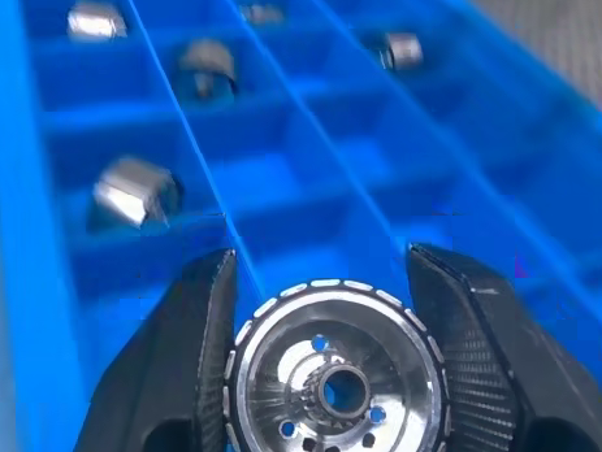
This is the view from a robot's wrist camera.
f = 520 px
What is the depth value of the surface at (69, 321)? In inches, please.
4.2 inches
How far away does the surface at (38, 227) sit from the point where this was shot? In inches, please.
5.1 inches
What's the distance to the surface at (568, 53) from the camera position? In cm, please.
38.4 centimeters
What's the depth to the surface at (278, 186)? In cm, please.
22.5 centimeters
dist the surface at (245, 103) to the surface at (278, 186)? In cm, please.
3.9 centimeters
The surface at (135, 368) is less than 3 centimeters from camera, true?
No
